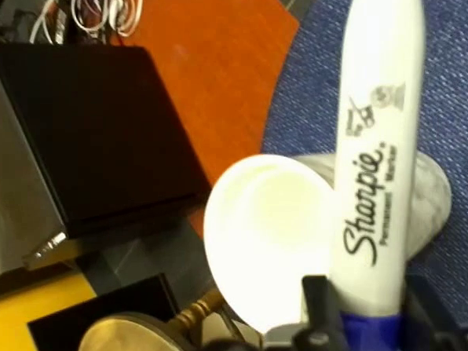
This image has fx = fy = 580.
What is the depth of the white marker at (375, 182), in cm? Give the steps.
Physical size ~ 2.0 cm
Endpoints: (335, 179), (412, 185)
Size in pixels = sqrt((412 - 335)**2 + (185 - 179)**2) = 77 px
Depth = focal length * physical size / size in pixels = 580 * 2.0 / 77 = 15.1 cm
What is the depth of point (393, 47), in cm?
13.9
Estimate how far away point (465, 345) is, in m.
0.125
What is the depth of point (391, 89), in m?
0.142
